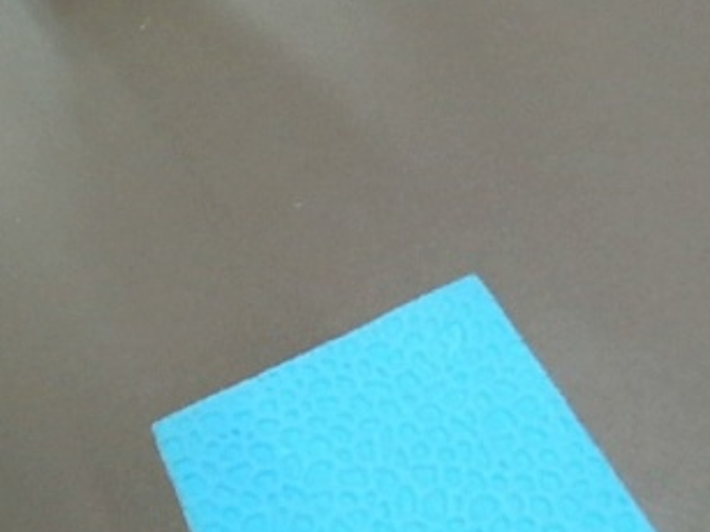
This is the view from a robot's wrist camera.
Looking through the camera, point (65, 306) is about 24.4 cm away.
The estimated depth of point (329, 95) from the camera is 28.0 cm.
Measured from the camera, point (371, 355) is 14.4 cm away.
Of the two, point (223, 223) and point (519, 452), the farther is point (223, 223).
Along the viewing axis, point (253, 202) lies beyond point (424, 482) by 12.8 cm.
